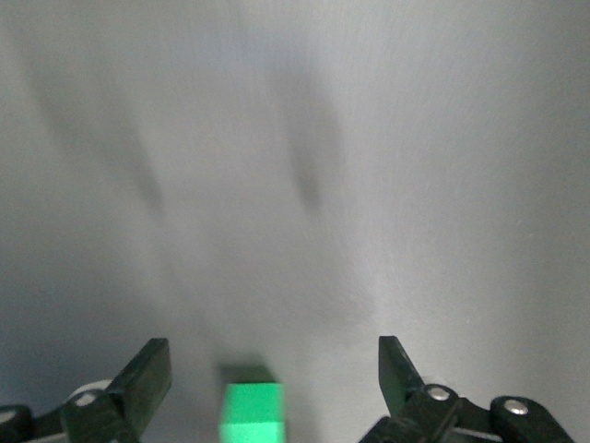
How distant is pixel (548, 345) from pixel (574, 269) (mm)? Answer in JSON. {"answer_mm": 56}
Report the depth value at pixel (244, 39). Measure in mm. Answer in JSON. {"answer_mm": 186}
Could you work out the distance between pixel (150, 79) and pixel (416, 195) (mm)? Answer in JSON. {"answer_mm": 162}
